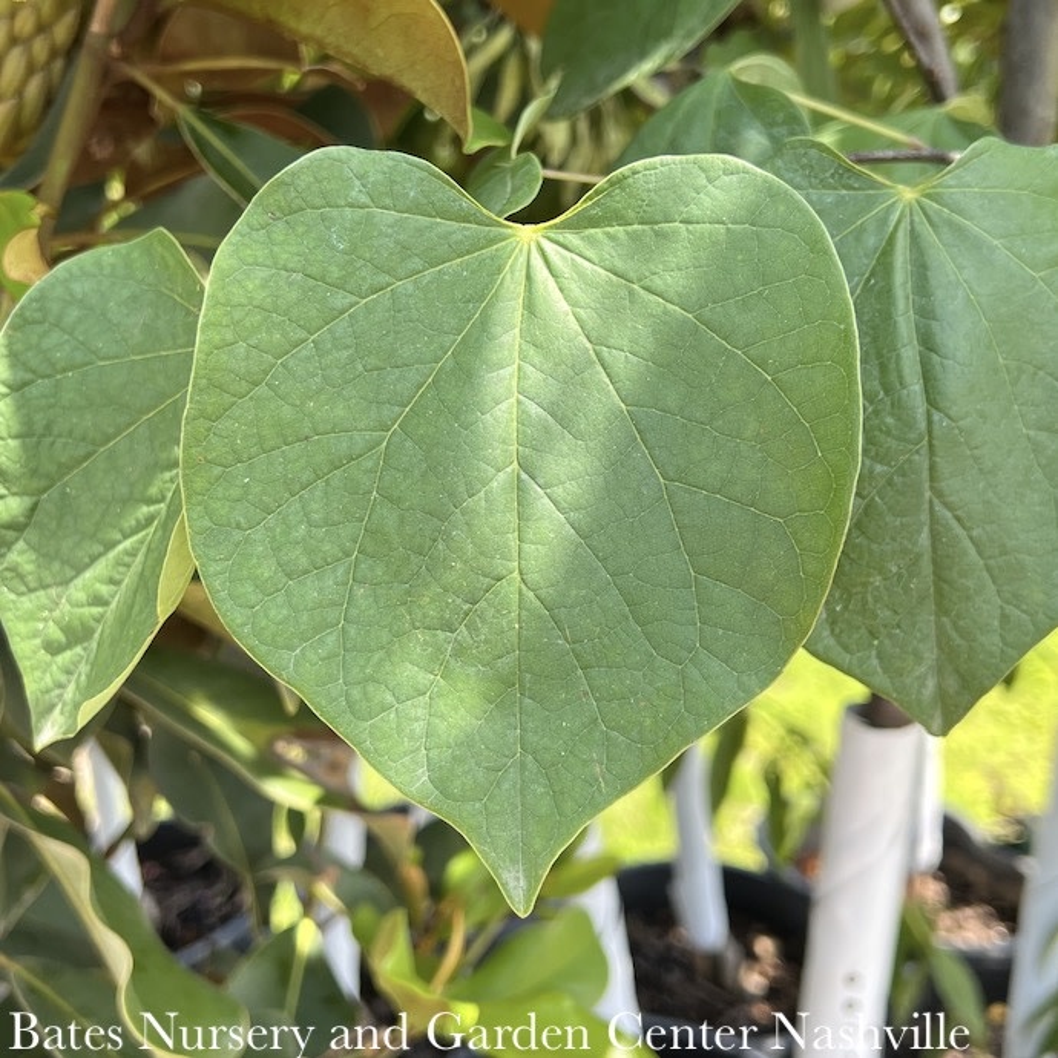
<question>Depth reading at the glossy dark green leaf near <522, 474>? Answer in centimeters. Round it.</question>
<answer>24 centimeters.</answer>
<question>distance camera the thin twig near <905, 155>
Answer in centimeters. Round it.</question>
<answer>29 centimeters.</answer>
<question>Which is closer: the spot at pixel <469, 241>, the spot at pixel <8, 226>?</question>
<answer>The spot at pixel <469, 241>.</answer>
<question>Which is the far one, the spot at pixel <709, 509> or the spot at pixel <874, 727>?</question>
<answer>The spot at pixel <874, 727>.</answer>
